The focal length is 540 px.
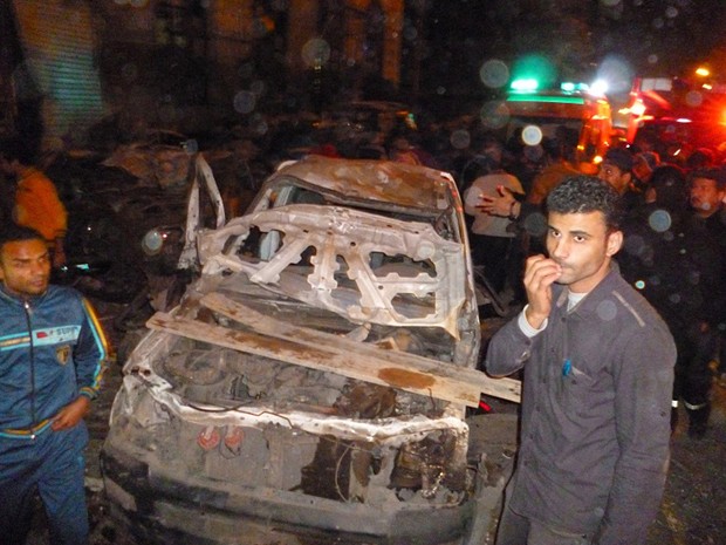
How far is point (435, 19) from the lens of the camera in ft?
81.5

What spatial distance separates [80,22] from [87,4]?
418mm

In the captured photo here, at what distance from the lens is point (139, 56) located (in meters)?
12.0

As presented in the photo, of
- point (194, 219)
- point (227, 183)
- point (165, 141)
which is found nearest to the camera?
point (194, 219)

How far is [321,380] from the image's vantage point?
302cm

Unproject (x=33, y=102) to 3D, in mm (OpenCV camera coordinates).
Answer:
(-5766, -2970, 9516)

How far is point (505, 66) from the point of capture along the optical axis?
81.7 feet

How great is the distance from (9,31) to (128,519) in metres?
9.49

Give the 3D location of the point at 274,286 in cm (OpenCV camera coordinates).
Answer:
(-55, 9, 340)

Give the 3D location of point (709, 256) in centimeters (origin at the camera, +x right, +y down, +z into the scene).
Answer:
(228, -11, 358)

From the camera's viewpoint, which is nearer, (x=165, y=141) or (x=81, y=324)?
(x=81, y=324)

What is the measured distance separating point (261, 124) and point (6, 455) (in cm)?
1218

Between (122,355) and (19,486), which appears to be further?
(122,355)

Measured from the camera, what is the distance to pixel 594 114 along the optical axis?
29.3ft

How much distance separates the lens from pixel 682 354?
3775 millimetres

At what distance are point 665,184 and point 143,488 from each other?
3960mm

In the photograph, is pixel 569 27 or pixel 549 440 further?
pixel 569 27

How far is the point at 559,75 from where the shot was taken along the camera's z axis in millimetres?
23766

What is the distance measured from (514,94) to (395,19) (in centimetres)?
1419

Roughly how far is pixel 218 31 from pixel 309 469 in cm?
1393

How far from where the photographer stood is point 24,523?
2520 millimetres

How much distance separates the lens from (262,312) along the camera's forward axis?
11.1 ft

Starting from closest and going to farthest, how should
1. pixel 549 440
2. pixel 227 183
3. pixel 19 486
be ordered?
pixel 549 440
pixel 19 486
pixel 227 183
